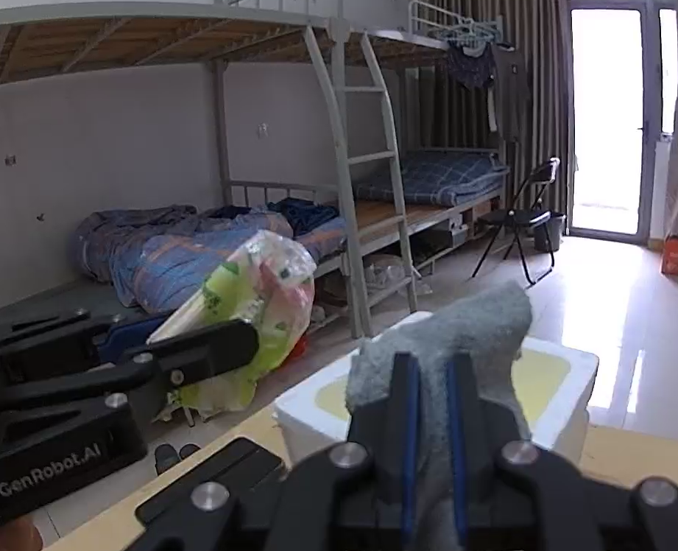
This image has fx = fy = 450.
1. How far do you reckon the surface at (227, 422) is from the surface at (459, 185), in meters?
2.231 m.
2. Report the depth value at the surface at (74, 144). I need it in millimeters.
1928 mm.
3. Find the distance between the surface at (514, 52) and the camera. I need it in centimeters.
298.1 cm.
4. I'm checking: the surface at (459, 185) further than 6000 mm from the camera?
No.
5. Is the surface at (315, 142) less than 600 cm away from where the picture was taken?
Yes.
